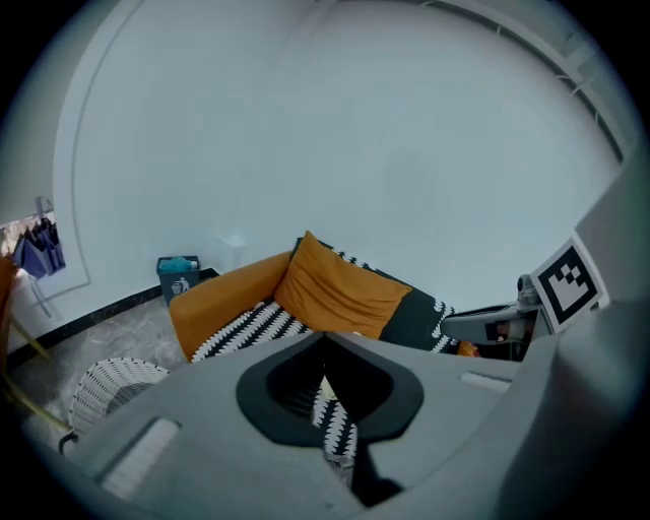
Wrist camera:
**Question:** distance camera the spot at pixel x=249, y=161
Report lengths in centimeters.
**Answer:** 86.7 centimeters

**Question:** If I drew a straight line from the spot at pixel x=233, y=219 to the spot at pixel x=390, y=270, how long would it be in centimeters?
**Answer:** 108.6 centimeters

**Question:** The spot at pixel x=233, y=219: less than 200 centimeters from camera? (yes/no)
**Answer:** yes

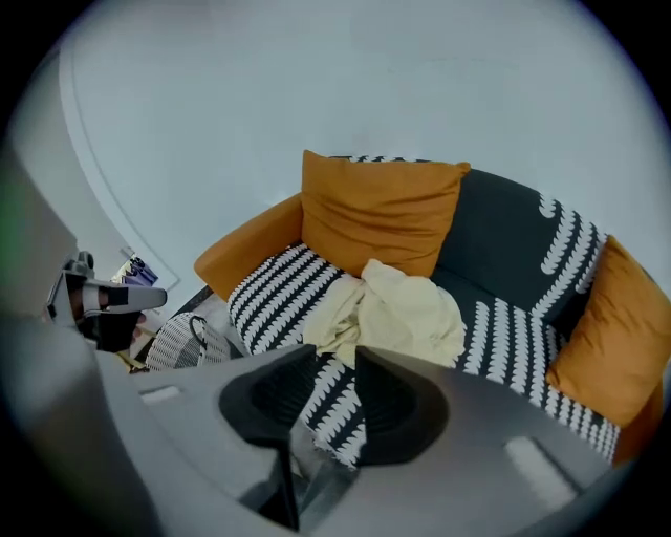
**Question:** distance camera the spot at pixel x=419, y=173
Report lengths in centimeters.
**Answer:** 28.7 centimeters

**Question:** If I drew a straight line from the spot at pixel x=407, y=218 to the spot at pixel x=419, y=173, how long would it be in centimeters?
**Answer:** 10.3 centimeters

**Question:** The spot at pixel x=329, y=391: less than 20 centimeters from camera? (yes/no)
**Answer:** no

